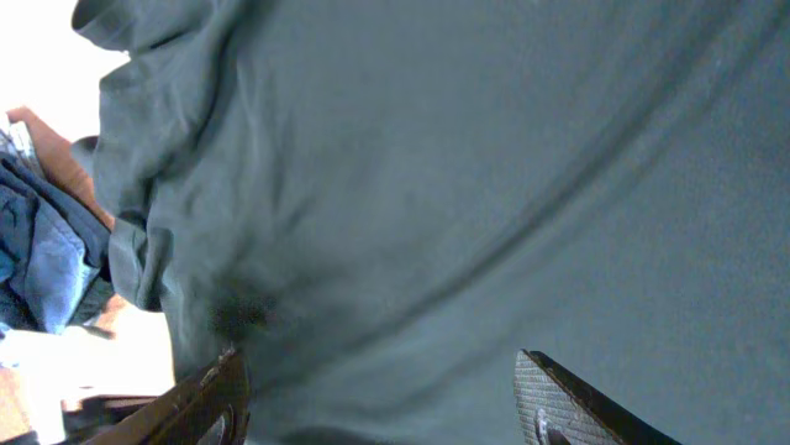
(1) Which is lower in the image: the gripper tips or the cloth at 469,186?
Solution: the gripper tips
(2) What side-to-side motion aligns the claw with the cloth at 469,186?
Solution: right: 0.047 m
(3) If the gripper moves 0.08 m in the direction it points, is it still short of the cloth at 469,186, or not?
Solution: yes
